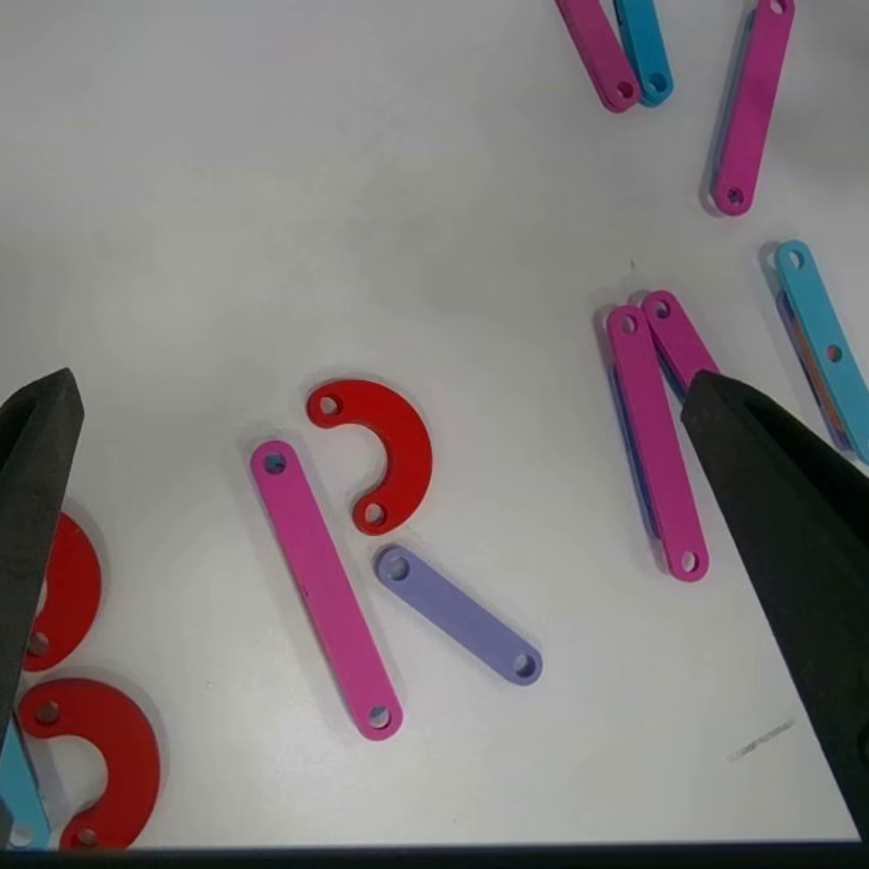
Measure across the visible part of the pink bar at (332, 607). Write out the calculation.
Real size ≈ 13.0 cm
Opposite edges: (265, 444), (386, 737)
Apparent size = √((386 - 265)² + (737 - 444)²) = 317 px
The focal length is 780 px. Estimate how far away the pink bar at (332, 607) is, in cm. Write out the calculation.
Distance = focal length · real size / apparent size = 780 · 13.0 / 317 = 32.0 cm
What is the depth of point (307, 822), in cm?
31.7
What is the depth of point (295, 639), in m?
0.325
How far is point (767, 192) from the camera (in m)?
0.400
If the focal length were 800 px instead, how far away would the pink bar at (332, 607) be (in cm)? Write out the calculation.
Distance = focal length · real size / apparent size = 800 · 13.0 / 317 = 32.8 cm
